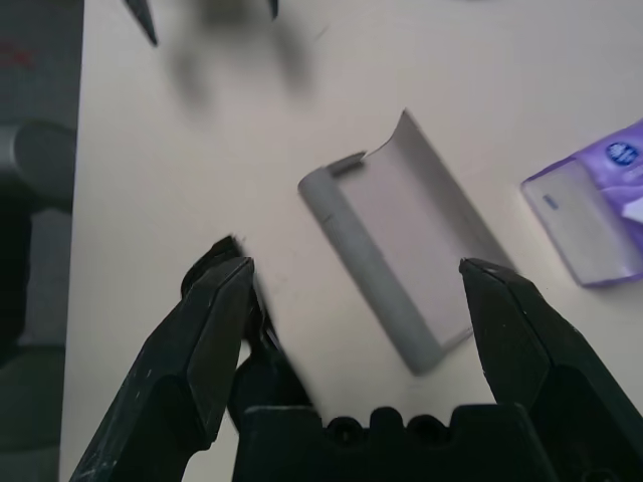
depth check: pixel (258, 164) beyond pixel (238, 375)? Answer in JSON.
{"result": true}

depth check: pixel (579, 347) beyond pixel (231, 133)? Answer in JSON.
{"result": false}

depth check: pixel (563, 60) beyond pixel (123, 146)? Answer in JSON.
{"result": true}

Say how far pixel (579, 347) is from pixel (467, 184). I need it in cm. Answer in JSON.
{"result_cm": 25.4}

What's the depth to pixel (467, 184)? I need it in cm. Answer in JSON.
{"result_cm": 31.6}

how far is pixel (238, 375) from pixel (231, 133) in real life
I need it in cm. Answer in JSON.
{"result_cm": 17.4}

